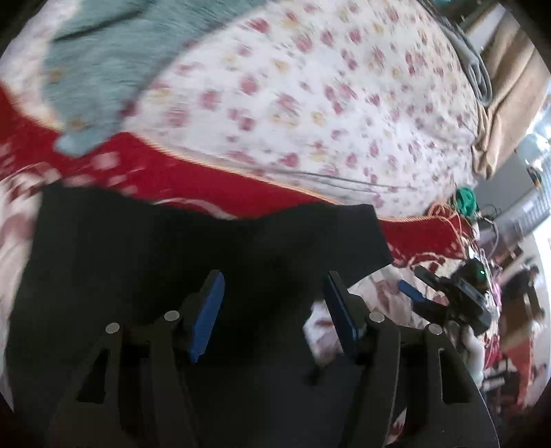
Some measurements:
Need depth of the red-and-white plush patterned blanket at pixel (x=214, y=186) from the camera. (in centimetres) Reply in plain English. Answer absent if you can't see it.
Answer:
Looks like 27.4 cm.
What's the distance to point (x=263, y=147) from the camera position? (in centimetres) Reply in plain English.
Answer:
Depth: 30.5 cm.
Estimate depth: point (x=110, y=104). (in centimetres) Reply in plain English.
Answer:
Around 18.0 cm.
